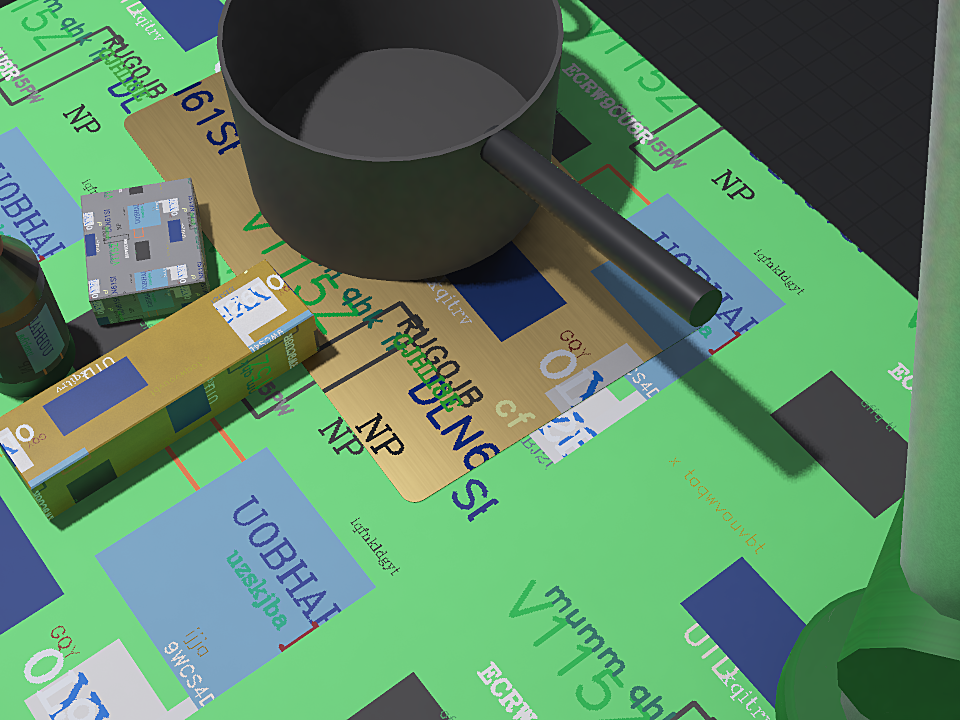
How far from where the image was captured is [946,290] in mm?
417

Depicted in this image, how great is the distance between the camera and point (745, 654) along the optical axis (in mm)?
748

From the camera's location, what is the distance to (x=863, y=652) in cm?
56.6

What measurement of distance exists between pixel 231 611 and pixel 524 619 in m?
0.155

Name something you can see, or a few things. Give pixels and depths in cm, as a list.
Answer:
- box (156,388): 78.9 cm

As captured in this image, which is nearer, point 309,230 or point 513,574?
point 513,574

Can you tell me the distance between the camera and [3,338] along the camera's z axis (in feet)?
2.563

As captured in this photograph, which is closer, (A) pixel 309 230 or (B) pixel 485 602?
(B) pixel 485 602

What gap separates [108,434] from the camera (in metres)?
0.773

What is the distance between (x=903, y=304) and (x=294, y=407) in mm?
369

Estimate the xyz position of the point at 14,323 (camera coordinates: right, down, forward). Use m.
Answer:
(-0.251, -0.020, 0.775)

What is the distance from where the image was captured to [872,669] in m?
0.574

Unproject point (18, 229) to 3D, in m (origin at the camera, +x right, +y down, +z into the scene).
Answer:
(-0.288, -0.082, 0.898)

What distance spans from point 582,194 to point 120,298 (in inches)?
11.16

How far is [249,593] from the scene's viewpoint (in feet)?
2.515

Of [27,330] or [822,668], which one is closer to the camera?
[822,668]

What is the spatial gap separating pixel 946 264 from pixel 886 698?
24.6 cm

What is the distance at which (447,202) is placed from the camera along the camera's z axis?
81.7 cm
